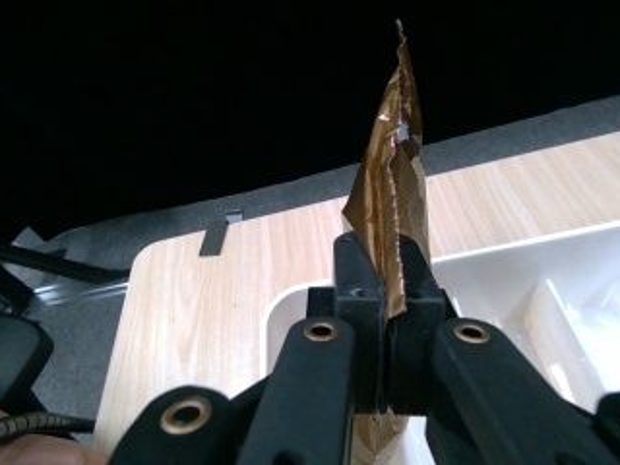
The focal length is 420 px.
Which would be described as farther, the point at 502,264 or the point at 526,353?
the point at 526,353

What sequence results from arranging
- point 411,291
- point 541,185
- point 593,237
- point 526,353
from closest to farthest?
point 411,291 → point 593,237 → point 526,353 → point 541,185

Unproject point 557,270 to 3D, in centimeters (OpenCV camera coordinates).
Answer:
(15.3, 2.3, 25.2)

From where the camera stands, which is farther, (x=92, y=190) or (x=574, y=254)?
(x=92, y=190)

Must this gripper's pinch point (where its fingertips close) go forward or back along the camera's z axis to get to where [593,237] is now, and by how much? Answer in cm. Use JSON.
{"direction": "forward", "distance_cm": 12.2}

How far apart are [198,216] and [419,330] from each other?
4.551ft

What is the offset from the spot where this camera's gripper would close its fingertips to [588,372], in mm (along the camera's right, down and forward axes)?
(138, 70, 110)

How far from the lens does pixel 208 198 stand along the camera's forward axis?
1316 mm

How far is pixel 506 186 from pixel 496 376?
37.3 centimetres

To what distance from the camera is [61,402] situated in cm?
113.1

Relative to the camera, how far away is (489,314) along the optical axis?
0.930 ft

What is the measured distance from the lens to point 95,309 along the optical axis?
131.9cm

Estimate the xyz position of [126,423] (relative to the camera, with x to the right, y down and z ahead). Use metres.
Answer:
(-0.139, 0.145, 0.324)

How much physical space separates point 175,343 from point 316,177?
3.374 feet

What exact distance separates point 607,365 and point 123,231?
1.488m

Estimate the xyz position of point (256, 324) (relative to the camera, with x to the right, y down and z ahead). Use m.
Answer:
(-0.044, 0.077, 0.355)

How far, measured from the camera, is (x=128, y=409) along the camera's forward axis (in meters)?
0.331

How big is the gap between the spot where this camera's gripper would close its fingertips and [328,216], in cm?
30.8

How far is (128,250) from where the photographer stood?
1423 millimetres

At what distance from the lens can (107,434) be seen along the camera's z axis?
0.322 meters

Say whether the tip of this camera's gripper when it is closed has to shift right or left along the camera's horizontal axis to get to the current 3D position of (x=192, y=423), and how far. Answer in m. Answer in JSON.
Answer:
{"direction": "left", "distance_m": 0.029}

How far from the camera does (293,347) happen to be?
67mm

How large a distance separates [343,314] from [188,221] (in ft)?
4.560

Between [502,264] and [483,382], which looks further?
[502,264]

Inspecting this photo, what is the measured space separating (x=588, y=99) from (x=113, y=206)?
1505 mm

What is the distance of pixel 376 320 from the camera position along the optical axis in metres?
0.079

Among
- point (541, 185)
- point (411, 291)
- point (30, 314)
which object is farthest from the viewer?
point (30, 314)
